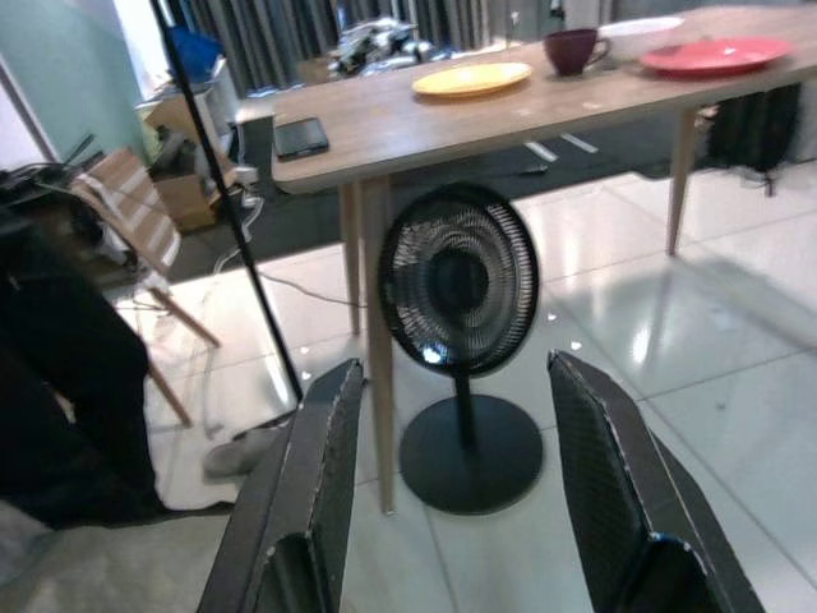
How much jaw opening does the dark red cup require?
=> 0.063 metres
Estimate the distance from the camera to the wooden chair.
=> 1.112 metres
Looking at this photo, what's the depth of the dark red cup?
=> 0.848 metres
